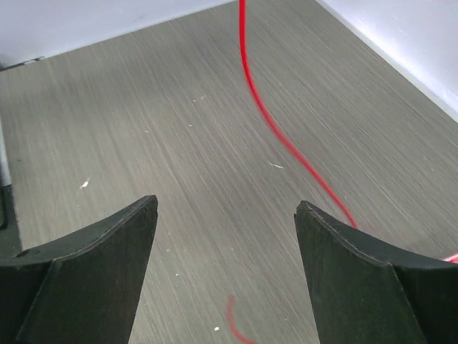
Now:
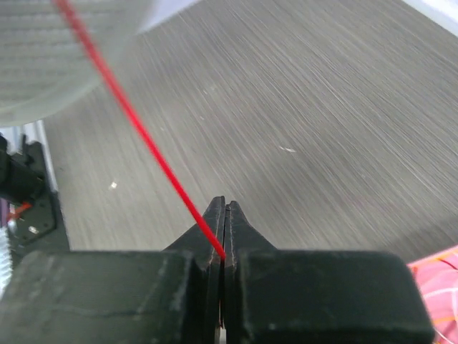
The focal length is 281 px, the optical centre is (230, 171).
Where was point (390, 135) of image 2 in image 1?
[368, 162]
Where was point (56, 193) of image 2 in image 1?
[9, 187]
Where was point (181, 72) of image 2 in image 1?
[170, 77]
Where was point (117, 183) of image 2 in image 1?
[89, 183]
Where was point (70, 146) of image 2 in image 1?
[33, 137]
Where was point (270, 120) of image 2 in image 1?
[259, 136]
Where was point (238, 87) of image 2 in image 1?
[229, 100]
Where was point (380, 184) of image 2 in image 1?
[360, 206]
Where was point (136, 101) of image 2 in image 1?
[118, 99]
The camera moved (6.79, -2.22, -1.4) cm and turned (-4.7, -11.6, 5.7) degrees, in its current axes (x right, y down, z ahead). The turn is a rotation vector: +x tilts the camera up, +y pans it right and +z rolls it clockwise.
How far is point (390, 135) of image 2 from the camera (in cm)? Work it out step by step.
Same point in image 1: (368, 162)
Lens distortion: small
Without the rotation = (368, 162) rotated by (4.7, 11.6, -5.7) degrees = (446, 117)
Disparity in x = 446 - 390 = 56 px
Pixels from centre = 446 - 230 = 216 px
Depth = (focal length * move right - pixels from centre * move ahead) / disparity = (281 * 6.79 - 216 * (-1.4)) / 56 = (1907.99 - (-302.4)) / 56 = 2210.39 / 56 = 39.5 cm
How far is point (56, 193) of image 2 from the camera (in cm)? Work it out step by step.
Same point in image 1: (9, 187)
Lens distortion: small
Without the rotation = (9, 187) rotated by (4.7, 11.6, -5.7) degrees = (91, 180)
Disparity in x = 91 - 56 = 35 px
Pixels from centre = 91 - 230 = -139 px
Depth = (focal length * move right - pixels from centre * move ahead) / disparity = (281 * 6.79 - (-139) * (-1.4)) / 35 = (1907.99 - 194.6) / 35 = 1713.39 / 35 = 49.0 cm
